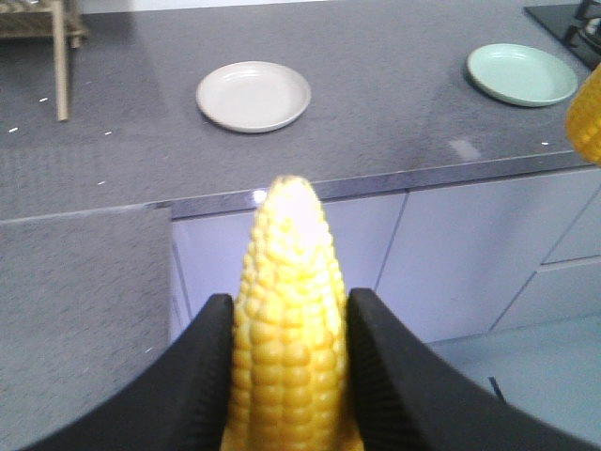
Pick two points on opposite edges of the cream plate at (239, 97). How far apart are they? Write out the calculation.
Actual size ~ 20.1 cm
Edge pixels: (196, 97), (310, 97)
Size in pixels = 310 - 196 = 114 px
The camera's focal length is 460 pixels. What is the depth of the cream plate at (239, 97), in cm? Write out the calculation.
Depth = focal length * actual size / size in pixels = 460 * 20.1 / 114 = 81.1 cm
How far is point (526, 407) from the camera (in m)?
1.35
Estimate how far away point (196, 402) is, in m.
0.07
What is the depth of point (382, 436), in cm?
6.1
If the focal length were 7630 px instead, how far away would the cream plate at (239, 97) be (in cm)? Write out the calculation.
Depth = focal length * actual size / size in pixels = 7630 * 20.1 / 114 = 1345.3 cm
